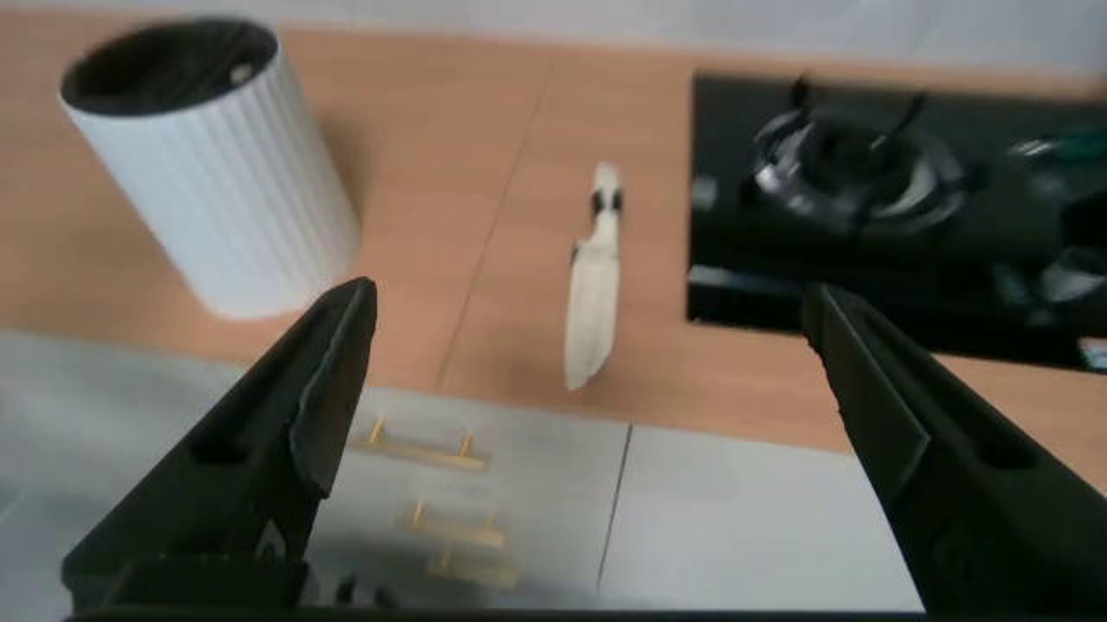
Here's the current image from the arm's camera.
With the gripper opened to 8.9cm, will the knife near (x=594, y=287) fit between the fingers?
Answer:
Yes.
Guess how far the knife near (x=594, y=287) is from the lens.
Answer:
Around 515mm.
